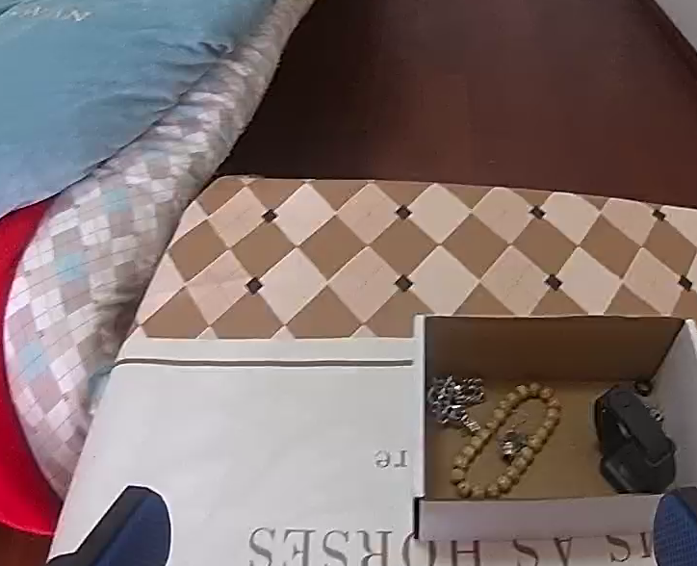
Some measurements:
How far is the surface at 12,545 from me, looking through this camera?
about 783 mm
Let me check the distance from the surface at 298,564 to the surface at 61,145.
about 414 mm
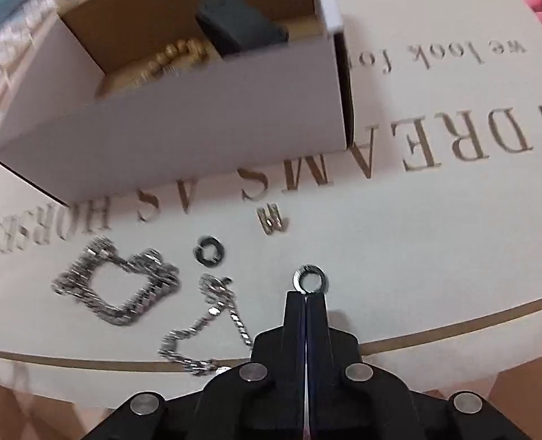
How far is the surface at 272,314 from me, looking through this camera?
about 143 mm
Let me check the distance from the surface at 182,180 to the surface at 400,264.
about 116 mm
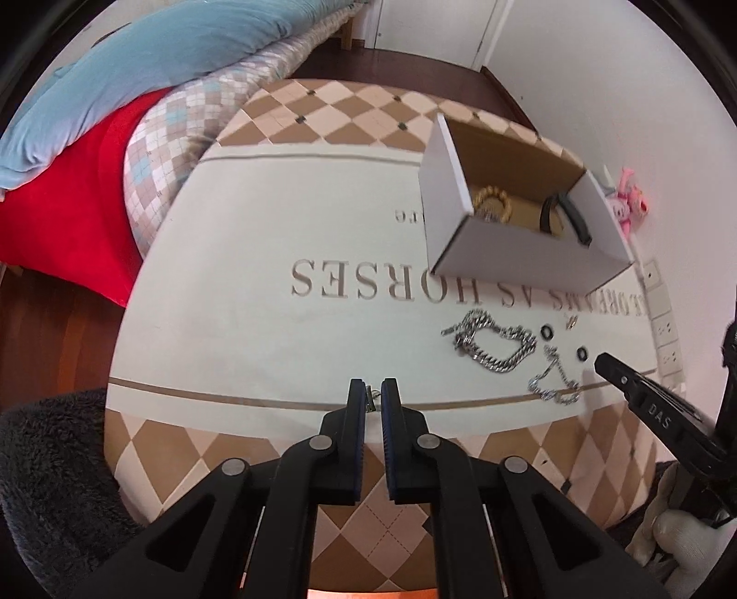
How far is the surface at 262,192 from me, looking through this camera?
about 220 mm
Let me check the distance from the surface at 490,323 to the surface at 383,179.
about 159 mm
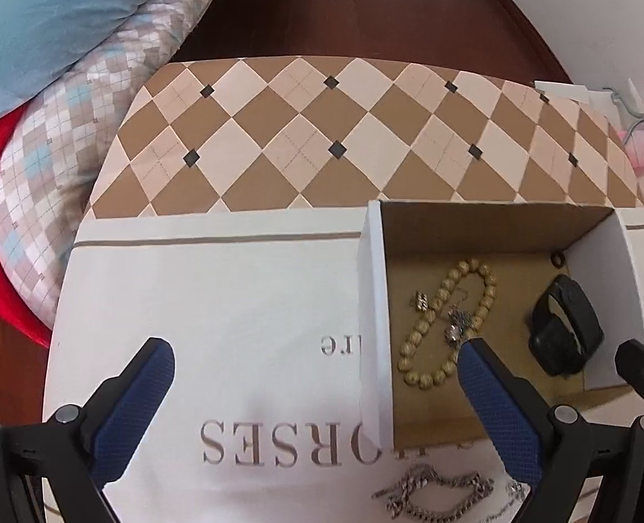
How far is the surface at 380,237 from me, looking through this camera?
about 163 mm
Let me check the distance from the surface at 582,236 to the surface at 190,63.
about 406 mm
